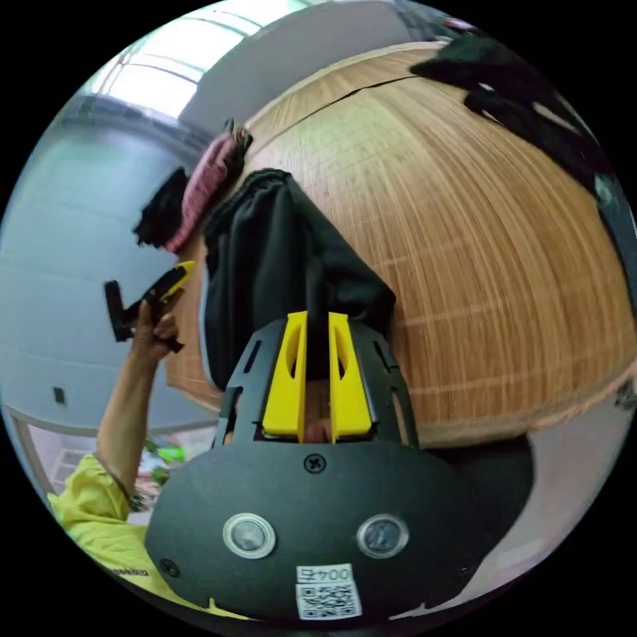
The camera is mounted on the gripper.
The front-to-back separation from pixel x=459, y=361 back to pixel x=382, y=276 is 6.4 centimeters.
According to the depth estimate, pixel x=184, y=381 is 62.2 centimeters from the camera.
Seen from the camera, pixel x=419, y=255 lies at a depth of 20.0 centimeters.
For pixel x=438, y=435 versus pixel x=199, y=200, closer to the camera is pixel x=438, y=435.
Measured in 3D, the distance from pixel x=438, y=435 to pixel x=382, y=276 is 20.4 centimeters.
